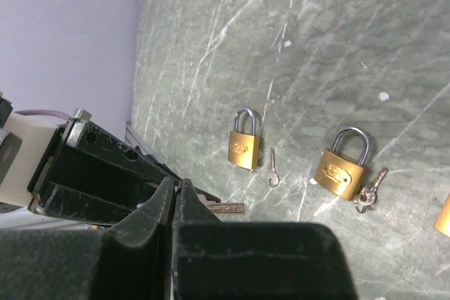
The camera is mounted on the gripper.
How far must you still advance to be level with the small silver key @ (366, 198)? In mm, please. Looks like 27 mm.
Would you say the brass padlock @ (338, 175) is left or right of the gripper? The brass padlock @ (338, 175)? right.
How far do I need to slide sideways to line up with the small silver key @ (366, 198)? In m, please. 0.147 m right, approximately.
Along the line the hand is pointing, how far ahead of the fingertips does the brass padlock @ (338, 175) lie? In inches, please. 1.8 in in the pointing direction.
